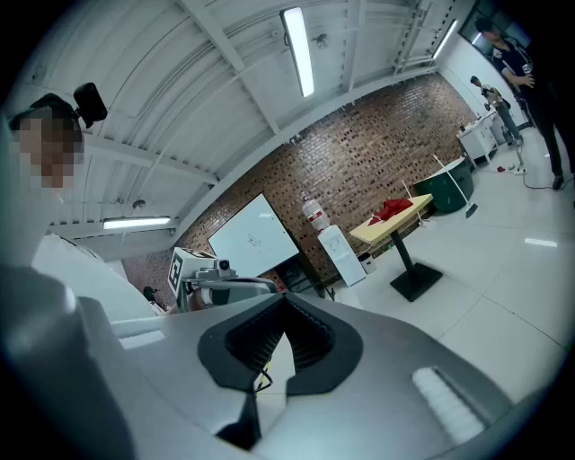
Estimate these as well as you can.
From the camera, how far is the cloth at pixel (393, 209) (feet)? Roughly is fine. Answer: approximately 3 feet
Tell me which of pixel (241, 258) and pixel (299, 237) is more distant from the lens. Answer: pixel (299, 237)
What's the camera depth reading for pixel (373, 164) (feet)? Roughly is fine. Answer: approximately 6 feet
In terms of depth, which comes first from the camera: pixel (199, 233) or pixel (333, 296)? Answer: pixel (333, 296)
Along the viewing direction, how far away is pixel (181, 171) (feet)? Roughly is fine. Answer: approximately 5 feet
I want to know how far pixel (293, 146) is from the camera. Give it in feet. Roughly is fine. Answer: approximately 7 feet
